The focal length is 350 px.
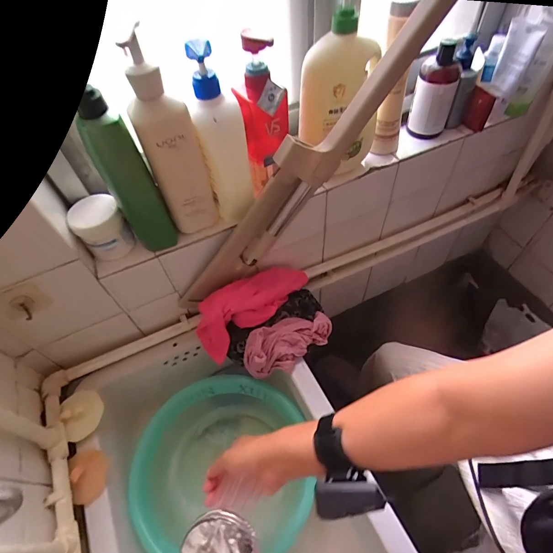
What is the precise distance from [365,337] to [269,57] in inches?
34.46

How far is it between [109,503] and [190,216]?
44.8 centimetres

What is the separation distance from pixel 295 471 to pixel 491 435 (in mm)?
228

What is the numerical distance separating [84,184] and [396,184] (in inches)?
20.76

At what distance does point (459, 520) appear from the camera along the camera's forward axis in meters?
0.90

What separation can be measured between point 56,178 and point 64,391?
0.39 metres

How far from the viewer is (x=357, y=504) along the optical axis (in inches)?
14.57

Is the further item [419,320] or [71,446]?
[419,320]

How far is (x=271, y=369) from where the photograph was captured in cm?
64.0

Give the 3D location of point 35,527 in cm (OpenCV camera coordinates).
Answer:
(-31.7, 33.1, 46.4)

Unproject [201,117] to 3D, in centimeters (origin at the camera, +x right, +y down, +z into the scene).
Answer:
(-9.5, -20.1, 44.5)

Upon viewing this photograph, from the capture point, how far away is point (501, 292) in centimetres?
107.2

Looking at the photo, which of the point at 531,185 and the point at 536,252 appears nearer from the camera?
the point at 531,185

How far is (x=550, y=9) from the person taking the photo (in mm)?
498

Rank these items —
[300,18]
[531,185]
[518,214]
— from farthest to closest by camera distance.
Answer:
[518,214]
[531,185]
[300,18]

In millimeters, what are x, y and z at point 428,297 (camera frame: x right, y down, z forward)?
(471, 64, 1090)

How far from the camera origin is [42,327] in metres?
0.55

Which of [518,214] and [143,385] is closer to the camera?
[143,385]

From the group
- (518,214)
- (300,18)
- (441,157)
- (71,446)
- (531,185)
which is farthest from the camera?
(518,214)

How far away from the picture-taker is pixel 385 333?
1.16 meters

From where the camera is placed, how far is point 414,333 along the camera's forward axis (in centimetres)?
115.6

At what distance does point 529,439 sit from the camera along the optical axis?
0.27 metres

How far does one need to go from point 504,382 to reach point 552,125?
65.9 cm
